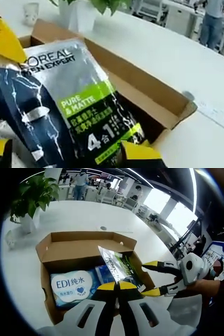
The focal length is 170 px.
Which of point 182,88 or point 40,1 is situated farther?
point 40,1

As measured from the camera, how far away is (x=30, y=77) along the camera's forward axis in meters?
0.143

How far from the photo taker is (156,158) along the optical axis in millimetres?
93

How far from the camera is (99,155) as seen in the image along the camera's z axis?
0.153m

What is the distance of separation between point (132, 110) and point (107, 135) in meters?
0.051

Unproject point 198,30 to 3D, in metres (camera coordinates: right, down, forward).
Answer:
(1.726, -0.922, 2.924)

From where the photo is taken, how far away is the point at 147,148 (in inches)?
4.11

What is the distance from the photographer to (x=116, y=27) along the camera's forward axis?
2.485ft

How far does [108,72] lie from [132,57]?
16.4 centimetres

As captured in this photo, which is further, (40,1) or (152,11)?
(152,11)

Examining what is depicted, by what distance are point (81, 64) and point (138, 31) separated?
63.5 cm

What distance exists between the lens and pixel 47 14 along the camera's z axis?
0.760 m

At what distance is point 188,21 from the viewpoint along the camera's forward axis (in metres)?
2.713

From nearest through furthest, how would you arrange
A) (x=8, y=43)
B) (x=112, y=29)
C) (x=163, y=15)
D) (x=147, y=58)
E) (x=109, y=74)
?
(x=8, y=43), (x=109, y=74), (x=147, y=58), (x=112, y=29), (x=163, y=15)

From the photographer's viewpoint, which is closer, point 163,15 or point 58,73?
point 58,73

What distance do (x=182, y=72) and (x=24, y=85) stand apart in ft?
1.586

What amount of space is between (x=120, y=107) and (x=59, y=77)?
0.238 feet

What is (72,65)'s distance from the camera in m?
0.178

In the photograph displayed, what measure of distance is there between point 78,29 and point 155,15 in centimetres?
277.3

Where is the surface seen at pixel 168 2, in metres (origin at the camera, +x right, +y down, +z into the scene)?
(1.120, -1.409, 2.822)

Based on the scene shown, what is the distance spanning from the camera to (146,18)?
3.095 metres

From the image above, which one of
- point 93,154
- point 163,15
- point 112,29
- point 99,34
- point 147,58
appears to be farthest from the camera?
point 163,15

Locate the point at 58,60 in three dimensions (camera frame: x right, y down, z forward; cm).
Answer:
(-5.4, -2.4, 17.0)
